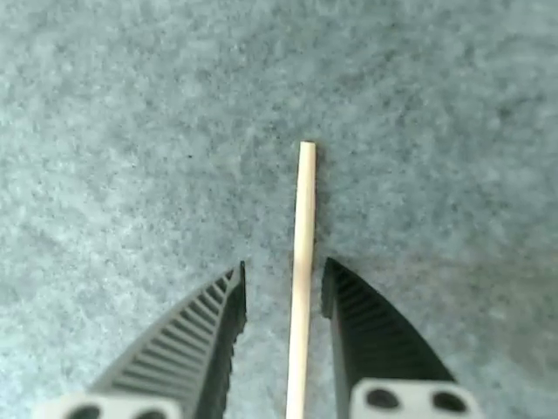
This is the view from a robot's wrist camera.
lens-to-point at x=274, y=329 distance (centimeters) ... 13
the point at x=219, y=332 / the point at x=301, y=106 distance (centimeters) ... 7
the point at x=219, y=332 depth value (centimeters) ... 10
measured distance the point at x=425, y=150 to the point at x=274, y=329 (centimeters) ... 7
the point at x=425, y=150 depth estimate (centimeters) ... 11
